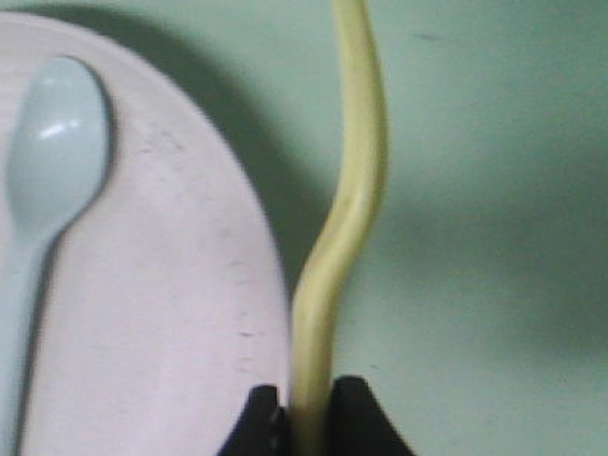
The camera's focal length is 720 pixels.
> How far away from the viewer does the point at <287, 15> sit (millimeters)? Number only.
220
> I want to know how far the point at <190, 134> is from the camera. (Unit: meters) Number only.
0.206
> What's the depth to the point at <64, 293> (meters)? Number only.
0.228
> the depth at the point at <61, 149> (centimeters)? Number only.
22.0
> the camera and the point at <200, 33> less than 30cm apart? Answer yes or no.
yes
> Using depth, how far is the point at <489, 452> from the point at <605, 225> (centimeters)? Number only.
7.2
